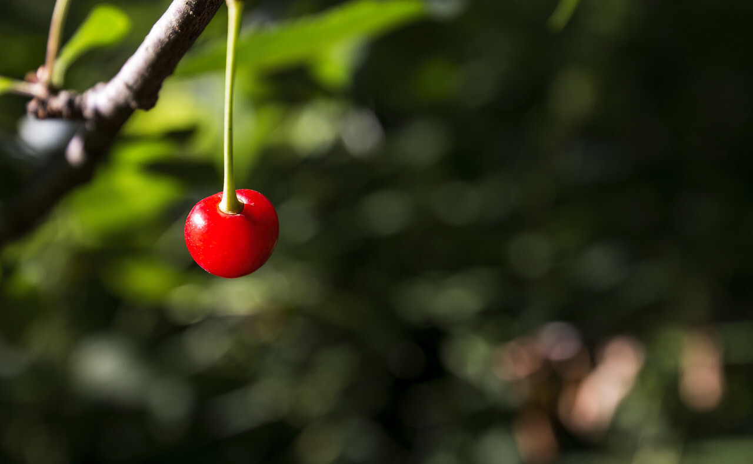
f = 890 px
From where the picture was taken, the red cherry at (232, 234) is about 19.0 centimetres away.
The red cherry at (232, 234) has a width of 2.0 centimetres.
